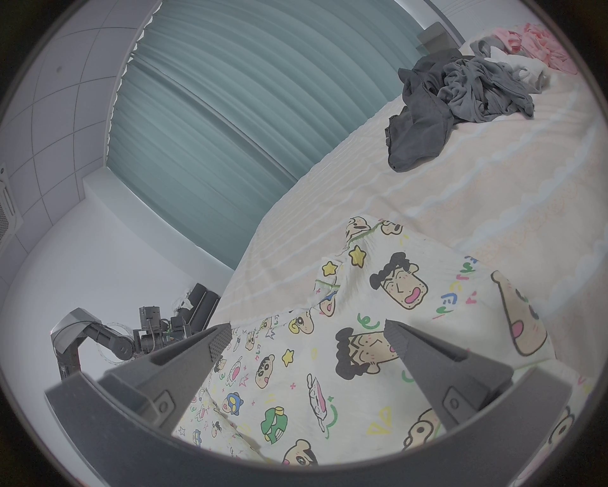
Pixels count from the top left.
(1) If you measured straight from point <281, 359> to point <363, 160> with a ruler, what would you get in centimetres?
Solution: 48.8 centimetres
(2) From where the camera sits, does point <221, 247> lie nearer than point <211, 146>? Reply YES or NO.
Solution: NO
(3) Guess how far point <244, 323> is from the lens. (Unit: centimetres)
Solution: 35.2 centimetres
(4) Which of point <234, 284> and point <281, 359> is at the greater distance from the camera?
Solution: Point <234, 284>
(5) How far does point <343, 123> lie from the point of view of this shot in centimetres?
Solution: 105.7 centimetres
